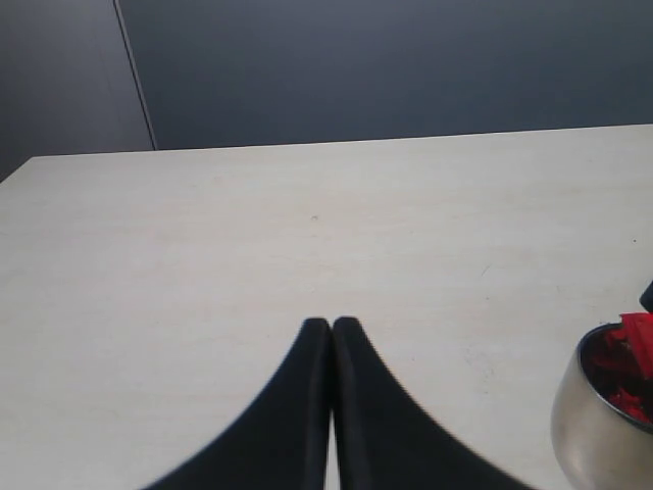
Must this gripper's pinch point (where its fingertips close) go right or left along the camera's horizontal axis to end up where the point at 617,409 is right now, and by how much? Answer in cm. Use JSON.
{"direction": "right", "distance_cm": 13.3}

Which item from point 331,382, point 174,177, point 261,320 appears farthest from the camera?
point 174,177

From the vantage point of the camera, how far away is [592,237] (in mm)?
488

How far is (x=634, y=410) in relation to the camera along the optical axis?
10.38 inches

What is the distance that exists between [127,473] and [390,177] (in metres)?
0.43

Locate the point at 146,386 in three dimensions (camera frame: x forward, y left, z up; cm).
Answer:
(35.8, 12.6, -11.6)

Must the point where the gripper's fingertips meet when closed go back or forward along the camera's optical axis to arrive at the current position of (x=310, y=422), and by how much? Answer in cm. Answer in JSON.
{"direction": "back", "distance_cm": 4.4}

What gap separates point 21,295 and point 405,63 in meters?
0.74

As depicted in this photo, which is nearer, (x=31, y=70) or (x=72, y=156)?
(x=72, y=156)

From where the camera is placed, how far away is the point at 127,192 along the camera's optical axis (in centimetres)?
62.1

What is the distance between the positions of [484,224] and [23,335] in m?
0.43

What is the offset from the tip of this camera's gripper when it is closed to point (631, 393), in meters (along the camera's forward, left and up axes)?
(0.150, -0.161, -0.059)

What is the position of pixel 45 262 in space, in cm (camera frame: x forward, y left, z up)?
(50.1, 27.6, -4.0)

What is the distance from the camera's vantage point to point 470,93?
97.8 centimetres

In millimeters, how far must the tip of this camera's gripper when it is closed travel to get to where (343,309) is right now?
298

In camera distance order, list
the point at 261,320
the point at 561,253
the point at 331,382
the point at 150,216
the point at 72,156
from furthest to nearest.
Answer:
the point at 72,156
the point at 150,216
the point at 561,253
the point at 261,320
the point at 331,382

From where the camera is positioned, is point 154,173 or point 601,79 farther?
point 601,79

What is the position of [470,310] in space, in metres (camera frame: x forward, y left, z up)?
(0.406, -0.118, -0.071)

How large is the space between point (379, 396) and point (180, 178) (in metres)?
0.61

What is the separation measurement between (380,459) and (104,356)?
1.228 feet

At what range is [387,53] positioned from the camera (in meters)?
0.94

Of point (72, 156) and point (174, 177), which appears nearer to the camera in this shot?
point (174, 177)

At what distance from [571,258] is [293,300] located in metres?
0.26

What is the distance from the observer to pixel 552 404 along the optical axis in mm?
326

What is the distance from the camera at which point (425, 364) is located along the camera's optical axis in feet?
1.18

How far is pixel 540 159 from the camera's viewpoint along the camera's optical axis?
637 millimetres

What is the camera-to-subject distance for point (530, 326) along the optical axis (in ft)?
1.28
